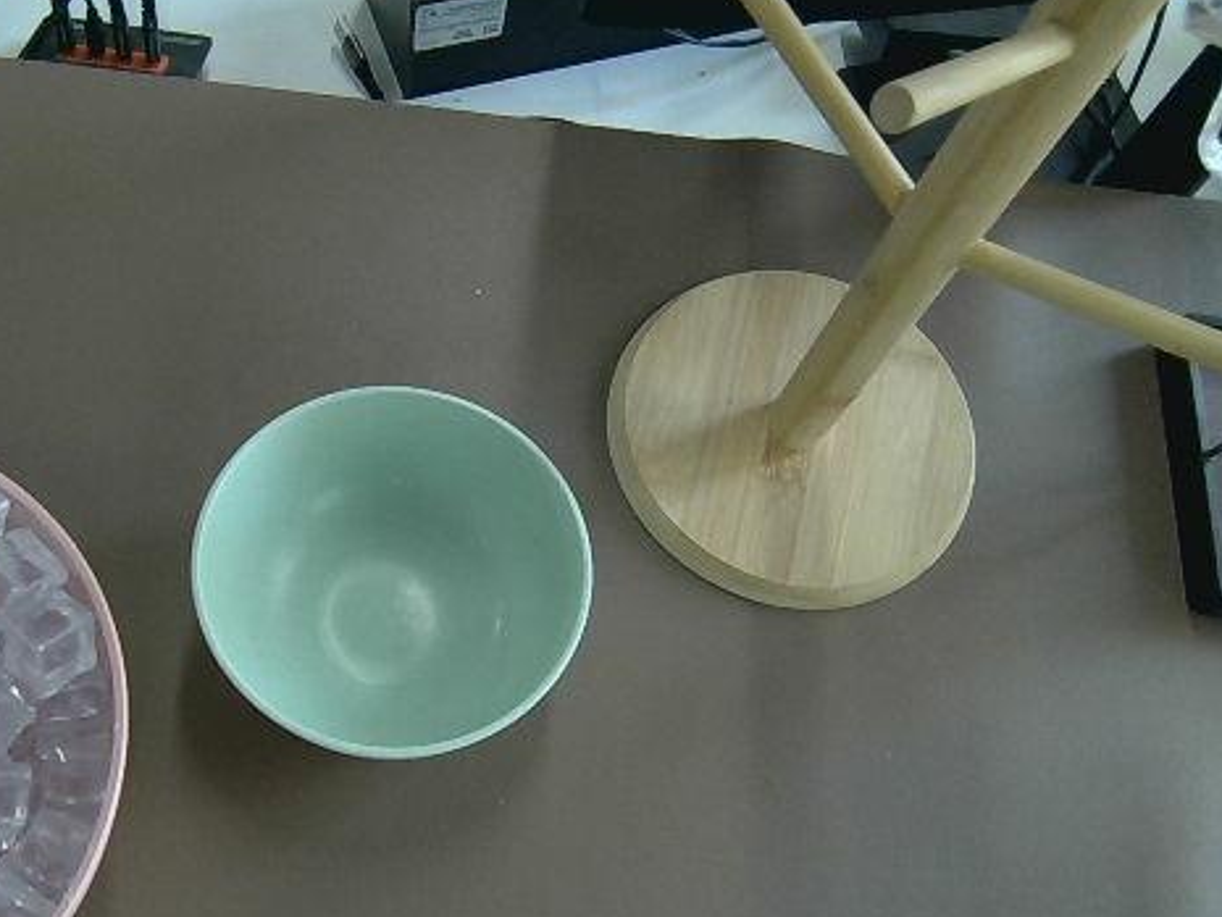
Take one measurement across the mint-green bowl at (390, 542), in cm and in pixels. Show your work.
True span ≈ 13.3 cm
Edge pixels: (193, 572), (589, 572)
Span in the image = 589 - 193 = 396 px
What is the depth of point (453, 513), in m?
0.450
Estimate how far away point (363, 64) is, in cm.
68.4
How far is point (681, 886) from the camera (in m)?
0.433
